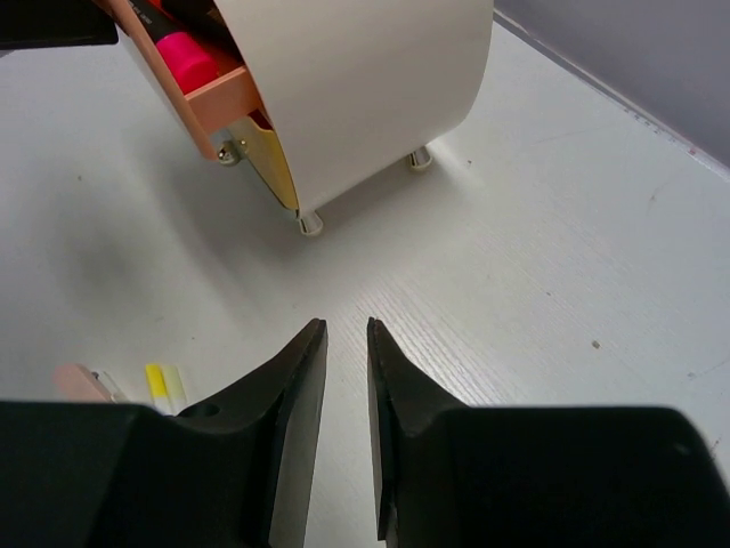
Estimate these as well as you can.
I'm wondering how far the surface at 410,371 is from the surface at 197,344.
Answer: That's roughly 0.329 m.
Tell me the distance from the viewpoint to the surface at 9,301.
Answer: That's 0.416 m.
Find the distance between the surface at 666,330 and the camera.
Answer: The surface at 666,330 sits about 0.365 m away.
What distance separates the surface at 197,344 from the camera?
Answer: Its depth is about 0.387 m.
What depth would a depth sensor at the camera report for the surface at 613,185?
Answer: I'd estimate 0.425 m.
does the surface at 212,365 sit closer to the lens than the surface at 410,371 does
Write 1 for yes and 0 for no.
Answer: 0
does the surface at 658,112 sit further than 0.26 m away from the lens
Write 1 for yes and 0 for no.
Answer: 1
Q: distance between the surface at 212,365 and the surface at 658,112?
Answer: 0.514 m
